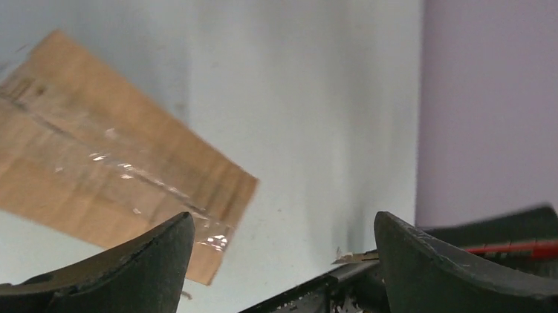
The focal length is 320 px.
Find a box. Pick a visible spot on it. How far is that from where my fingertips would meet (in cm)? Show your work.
Where the fingertips would meet: at (283, 216), depth ≈ 14.9 cm
Box: at (91, 163), depth ≈ 18.9 cm
Forward = object depth − fingertip depth = 18.9 − 14.9 = 4.0 cm
Right of the fingertips ≈ -11.6 cm
Down from the fingertips ≈ -2.7 cm
Total distance = √(forward² + right² + down²) = √(4.0² + (-11.6)² + (-2.7)²) = 12.6 cm
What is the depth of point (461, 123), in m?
0.746
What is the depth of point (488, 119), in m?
0.705
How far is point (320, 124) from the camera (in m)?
0.519
